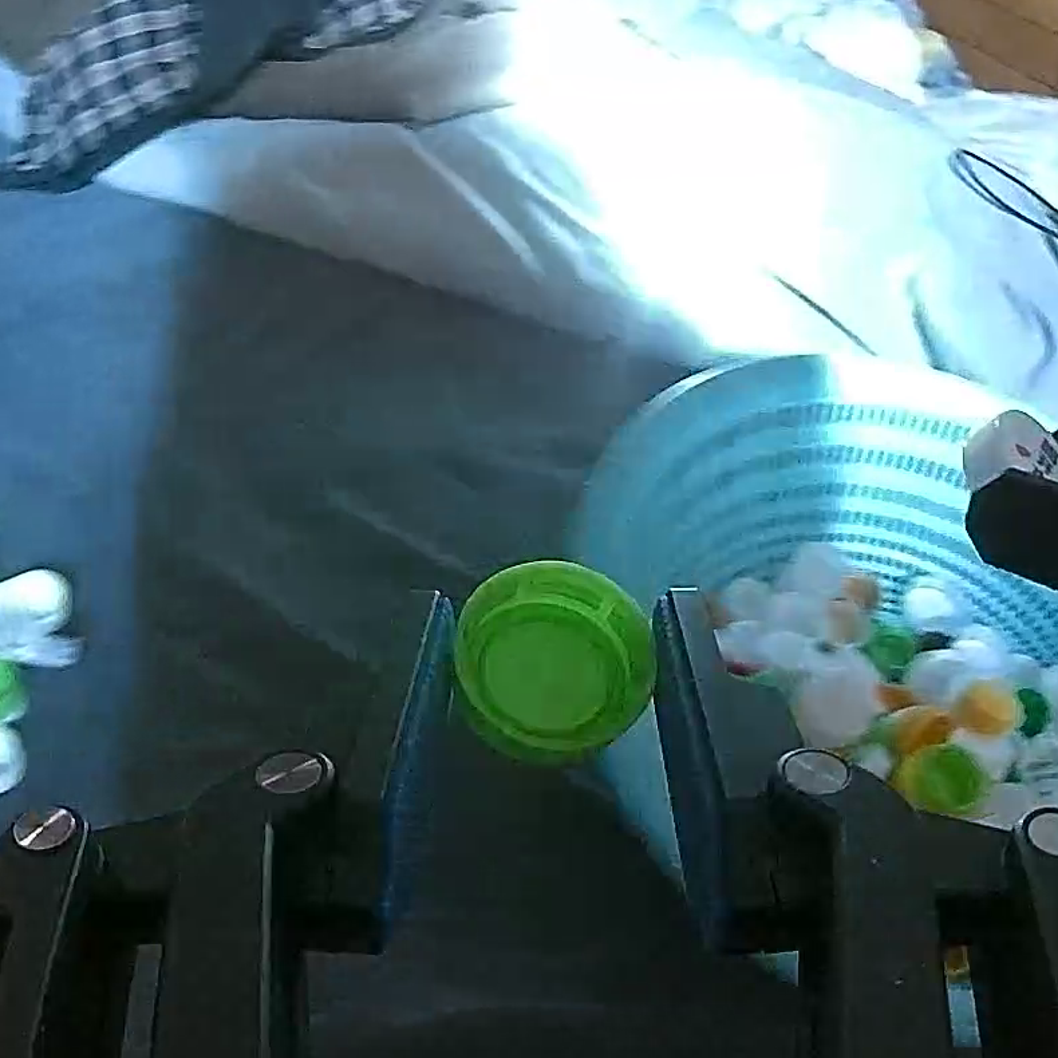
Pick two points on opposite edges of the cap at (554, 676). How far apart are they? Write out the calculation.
Real span ≈ 3.0 cm
Edge pixels: (554, 561), (554, 762)
Span in the image = 762 - 561 = 201 px
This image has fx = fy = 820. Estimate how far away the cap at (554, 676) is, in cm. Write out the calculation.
Depth = focal length * real span / span in the image = 820 * 3.0 / 201 = 12.2 cm
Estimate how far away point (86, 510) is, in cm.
39.4
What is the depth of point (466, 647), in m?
0.115
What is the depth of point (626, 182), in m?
0.685
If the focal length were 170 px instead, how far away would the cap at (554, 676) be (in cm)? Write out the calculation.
Depth = focal length * real span / span in the image = 170 * 3.0 / 201 = 2.5 cm
